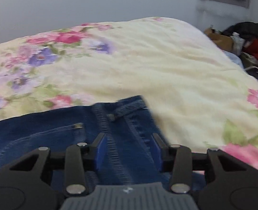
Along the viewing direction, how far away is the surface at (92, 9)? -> 58.9in
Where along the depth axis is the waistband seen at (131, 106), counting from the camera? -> 10.6in
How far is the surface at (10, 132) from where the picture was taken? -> 9.9in
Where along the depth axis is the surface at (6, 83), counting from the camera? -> 14.4in
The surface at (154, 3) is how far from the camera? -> 62.3in
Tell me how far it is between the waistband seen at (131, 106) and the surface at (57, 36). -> 19.6in
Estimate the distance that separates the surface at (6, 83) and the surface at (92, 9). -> 55.6in
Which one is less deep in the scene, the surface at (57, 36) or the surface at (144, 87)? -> the surface at (144, 87)
